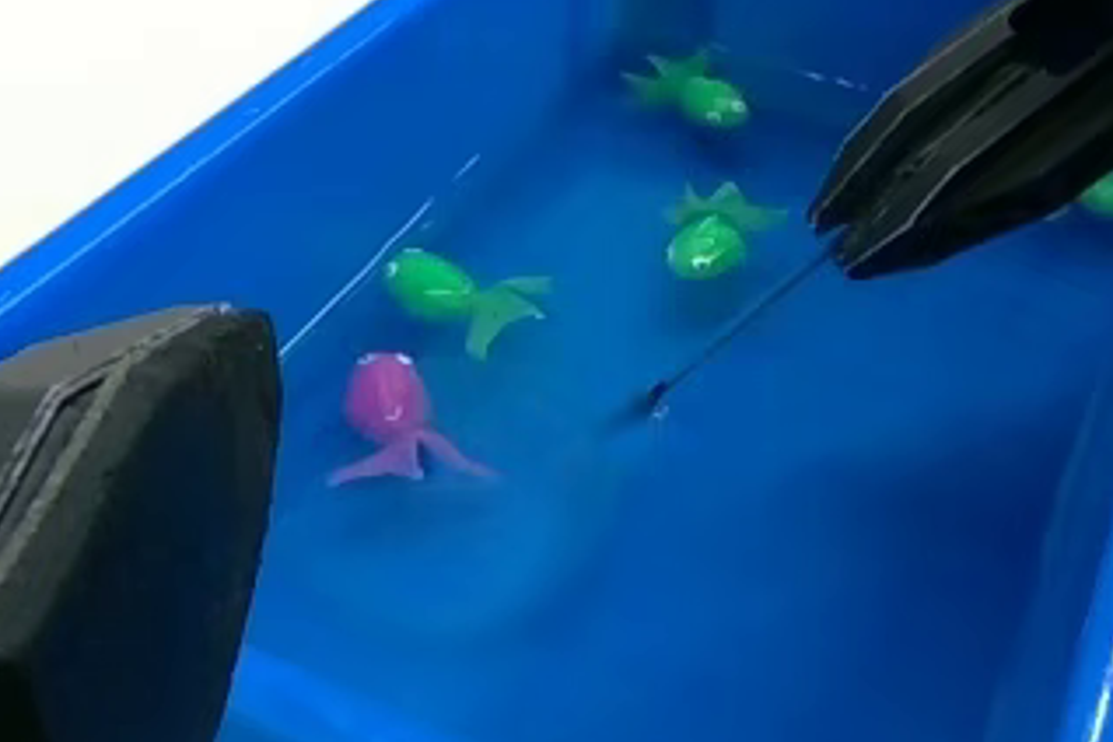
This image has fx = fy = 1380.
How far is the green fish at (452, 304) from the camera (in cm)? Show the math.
True size ≈ 3.0 cm
Edge pixels: (387, 290), (521, 320)
Apparent size = sqrt((521 - 387)^2 + (320 - 290)^2) = 137 px
Depth = focal length * true size / apparent size = 1380 * 3.0 / 137 = 30.2 cm
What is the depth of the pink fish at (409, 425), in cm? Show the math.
True size ≈ 2.5 cm
Edge pixels: (404, 356), (413, 478)
Apparent size = sqrt((413 - 404)^2 + (478 - 356)^2) = 122 px
Depth = focal length * true size / apparent size = 1380 * 2.5 / 122 = 28.3 cm
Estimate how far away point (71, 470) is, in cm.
6.6
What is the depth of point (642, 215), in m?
0.333
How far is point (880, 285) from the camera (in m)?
0.302
